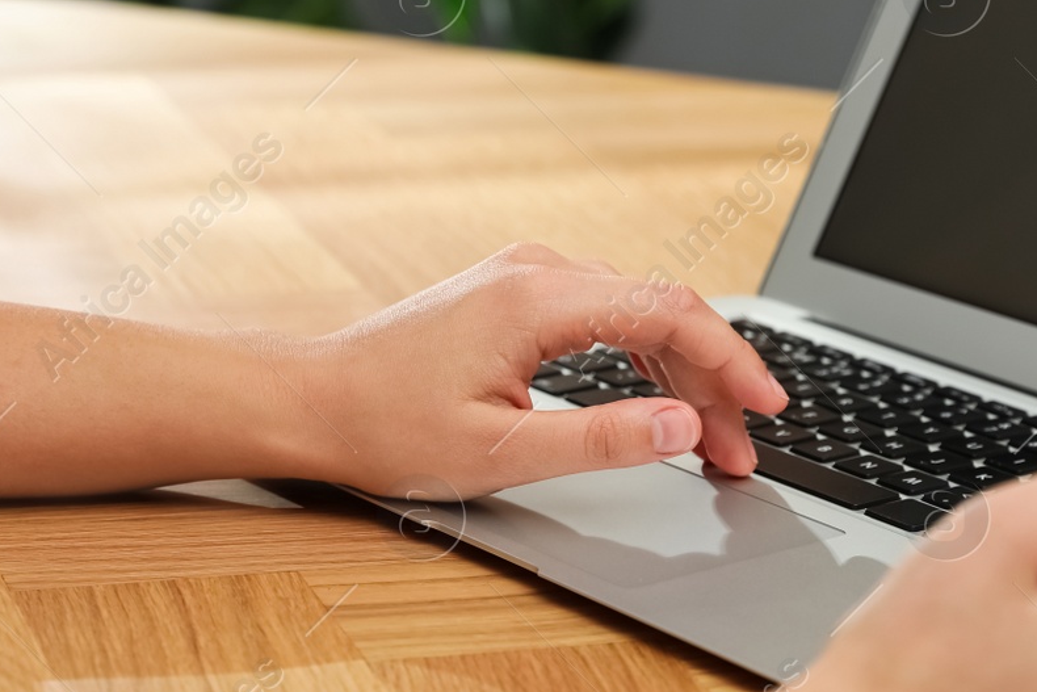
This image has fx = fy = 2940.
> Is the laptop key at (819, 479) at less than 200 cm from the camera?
yes
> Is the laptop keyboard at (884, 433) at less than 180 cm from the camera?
yes
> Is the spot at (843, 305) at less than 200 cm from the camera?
yes
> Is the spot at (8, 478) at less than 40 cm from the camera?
no
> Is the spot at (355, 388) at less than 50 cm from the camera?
no
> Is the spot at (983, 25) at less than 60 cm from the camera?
no
